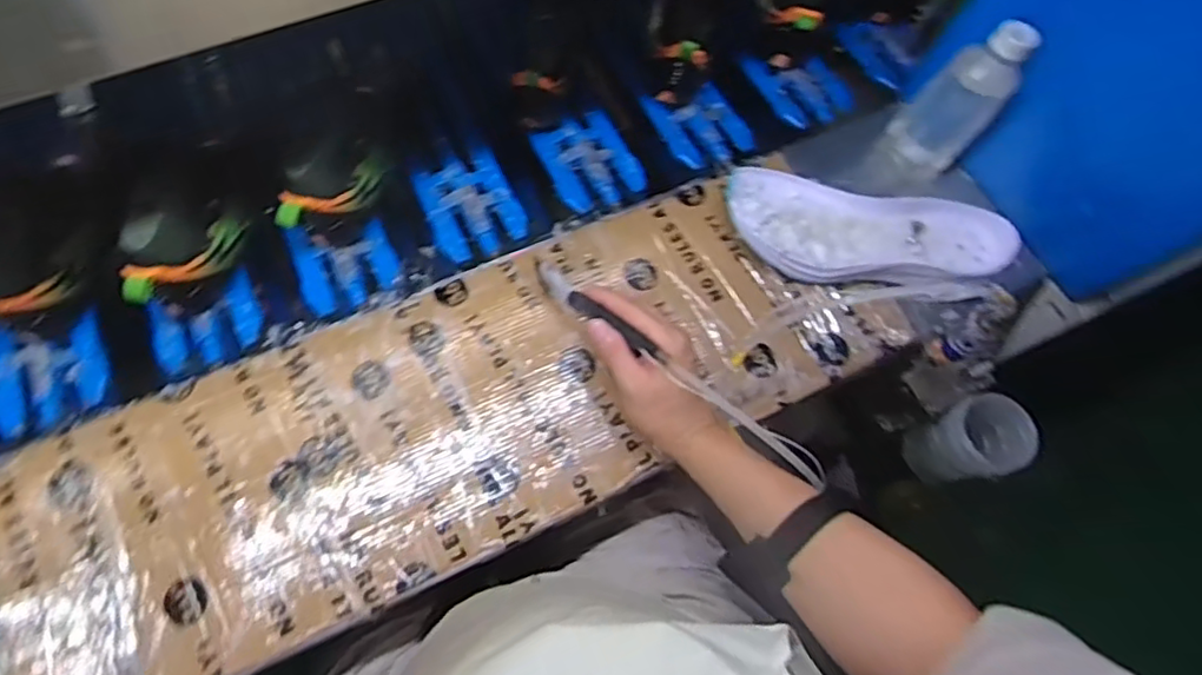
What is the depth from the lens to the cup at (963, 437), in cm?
74.0
